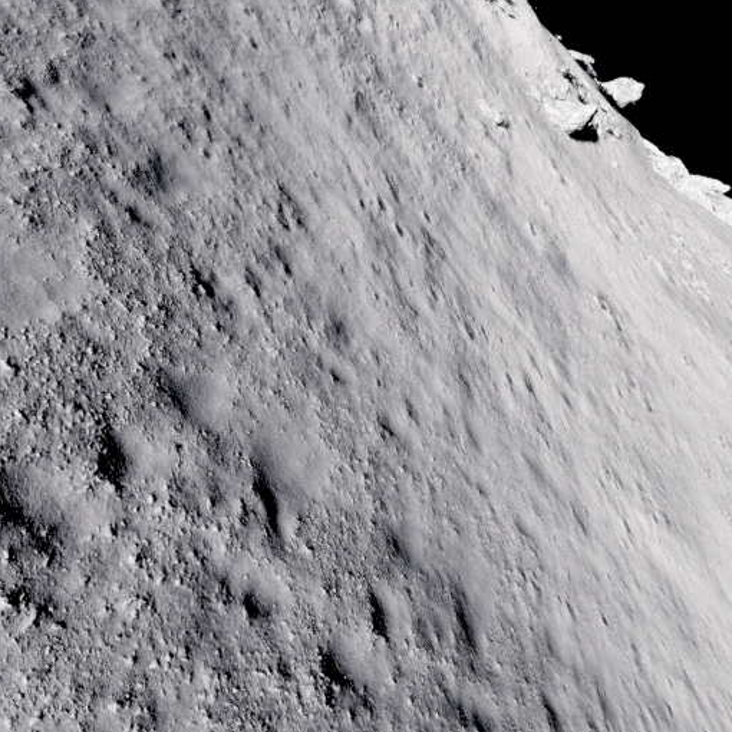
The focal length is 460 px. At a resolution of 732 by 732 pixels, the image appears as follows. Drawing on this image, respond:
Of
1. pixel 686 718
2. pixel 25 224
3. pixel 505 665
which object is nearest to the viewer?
pixel 25 224

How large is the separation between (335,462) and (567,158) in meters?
30.3

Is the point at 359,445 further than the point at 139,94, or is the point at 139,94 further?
the point at 139,94

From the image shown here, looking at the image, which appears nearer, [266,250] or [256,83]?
[266,250]

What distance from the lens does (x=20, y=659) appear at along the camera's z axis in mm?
3886

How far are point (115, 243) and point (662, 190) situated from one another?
49272 millimetres

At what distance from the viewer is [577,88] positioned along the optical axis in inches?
1384

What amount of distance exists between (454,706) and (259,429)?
488 cm

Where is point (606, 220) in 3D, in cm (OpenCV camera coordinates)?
(1472, -893, 2770)

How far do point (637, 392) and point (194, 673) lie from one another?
60.6 ft

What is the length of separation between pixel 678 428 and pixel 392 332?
47.7 ft

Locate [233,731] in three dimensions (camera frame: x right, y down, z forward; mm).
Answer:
(-1319, 3637, 4635)

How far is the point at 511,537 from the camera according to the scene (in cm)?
970

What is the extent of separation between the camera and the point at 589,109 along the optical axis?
3059 centimetres

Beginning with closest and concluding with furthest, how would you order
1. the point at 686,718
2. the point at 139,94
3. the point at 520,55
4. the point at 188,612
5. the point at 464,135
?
1. the point at 188,612
2. the point at 139,94
3. the point at 686,718
4. the point at 464,135
5. the point at 520,55

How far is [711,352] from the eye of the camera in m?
24.4

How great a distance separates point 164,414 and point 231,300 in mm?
2480

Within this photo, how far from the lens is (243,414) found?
6.67 meters

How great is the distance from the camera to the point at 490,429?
1130 centimetres

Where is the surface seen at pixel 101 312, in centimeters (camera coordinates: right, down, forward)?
(-339, -69, 596)

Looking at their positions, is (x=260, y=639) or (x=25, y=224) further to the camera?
(x=25, y=224)

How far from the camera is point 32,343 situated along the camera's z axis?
5205 millimetres

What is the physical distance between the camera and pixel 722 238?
41.1 metres
